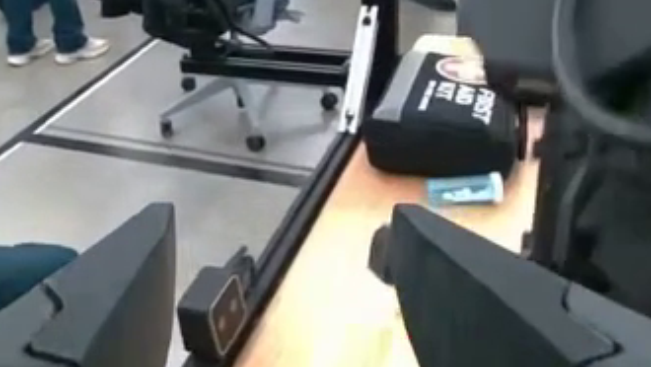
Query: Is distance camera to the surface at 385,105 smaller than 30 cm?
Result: no
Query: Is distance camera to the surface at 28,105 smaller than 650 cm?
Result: yes
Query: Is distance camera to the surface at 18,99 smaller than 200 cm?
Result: no
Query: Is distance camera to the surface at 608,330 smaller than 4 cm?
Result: no
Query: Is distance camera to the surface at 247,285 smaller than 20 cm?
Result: no
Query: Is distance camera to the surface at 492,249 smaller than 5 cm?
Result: no
